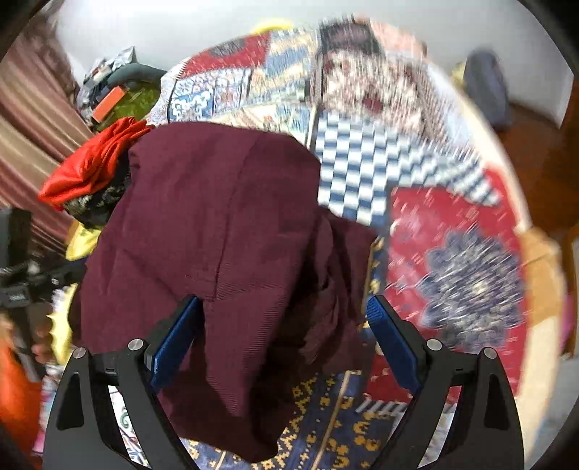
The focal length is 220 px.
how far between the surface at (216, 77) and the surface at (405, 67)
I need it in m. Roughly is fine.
~0.42 m

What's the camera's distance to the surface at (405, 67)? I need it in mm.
~264 mm

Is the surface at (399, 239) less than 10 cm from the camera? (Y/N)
N

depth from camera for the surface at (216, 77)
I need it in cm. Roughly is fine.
~42 cm

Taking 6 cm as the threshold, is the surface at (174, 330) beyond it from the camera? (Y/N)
Y

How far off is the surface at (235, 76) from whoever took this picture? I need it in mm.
~416 mm

